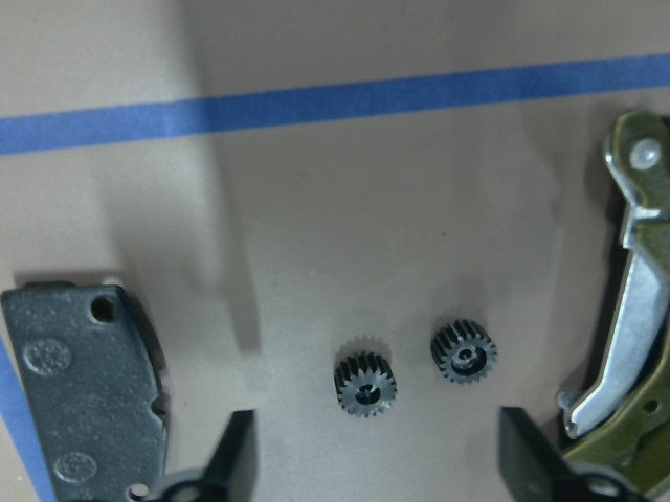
Say the depth of the small black toothed bearing gear @ <464, 350>. Round it. Reply in plain English. Maybe 7 inches.
